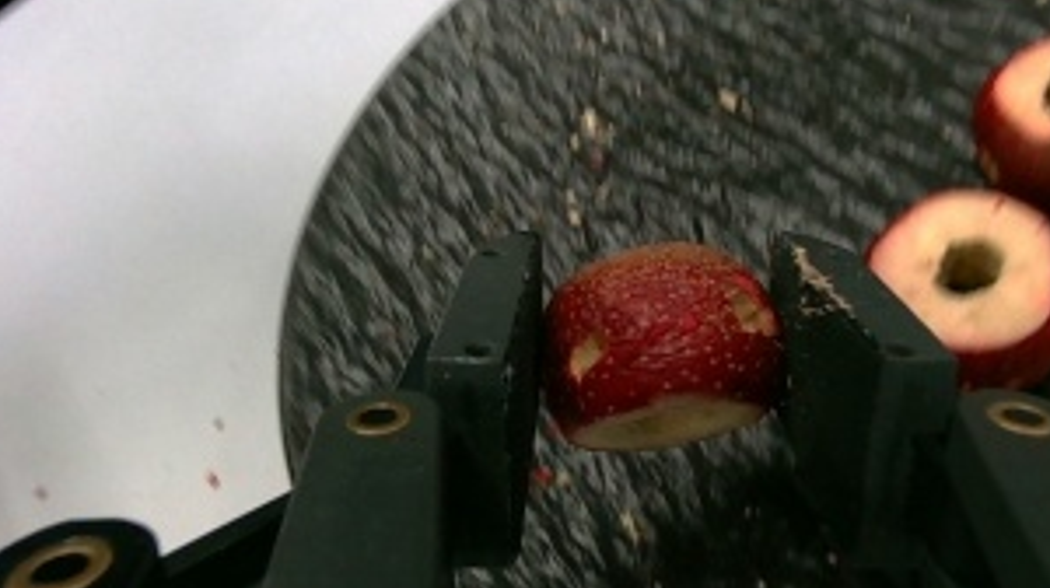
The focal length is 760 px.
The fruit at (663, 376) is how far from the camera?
3 inches.
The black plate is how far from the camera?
7 inches.
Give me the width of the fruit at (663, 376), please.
1 inch.
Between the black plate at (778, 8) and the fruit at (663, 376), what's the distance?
5 inches.
